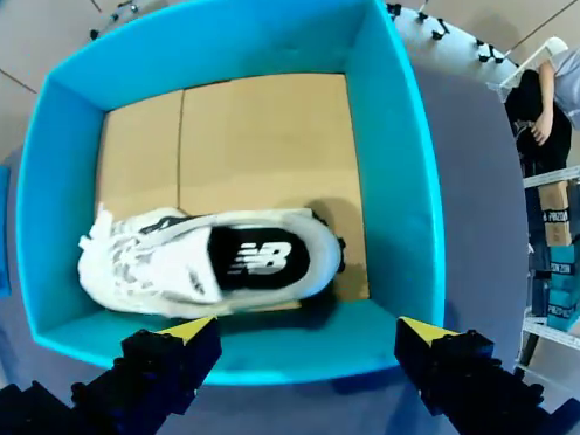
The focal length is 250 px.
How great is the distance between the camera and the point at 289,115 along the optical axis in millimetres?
272

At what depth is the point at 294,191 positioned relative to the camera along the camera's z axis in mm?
267

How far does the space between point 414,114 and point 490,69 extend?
6.784 ft

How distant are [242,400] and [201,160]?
305 mm

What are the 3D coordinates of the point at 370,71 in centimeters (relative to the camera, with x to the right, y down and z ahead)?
(7.2, -13.9, 19.5)

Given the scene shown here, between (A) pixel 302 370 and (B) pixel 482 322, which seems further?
(B) pixel 482 322

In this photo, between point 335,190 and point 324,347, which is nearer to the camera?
point 324,347

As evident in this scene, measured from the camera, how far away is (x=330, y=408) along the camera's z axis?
25.1 centimetres

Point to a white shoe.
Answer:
[211,262]

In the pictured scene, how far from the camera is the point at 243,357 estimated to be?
0.147 meters

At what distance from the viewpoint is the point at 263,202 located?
26.7 cm

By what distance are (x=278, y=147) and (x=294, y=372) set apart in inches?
8.81

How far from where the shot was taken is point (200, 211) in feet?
0.872

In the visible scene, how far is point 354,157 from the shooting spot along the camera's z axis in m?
0.270

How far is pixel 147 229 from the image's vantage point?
18.1 centimetres

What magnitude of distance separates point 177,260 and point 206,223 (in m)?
0.034

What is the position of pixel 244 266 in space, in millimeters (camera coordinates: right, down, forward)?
(-42, 44, 221)

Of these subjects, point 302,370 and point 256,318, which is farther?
point 256,318
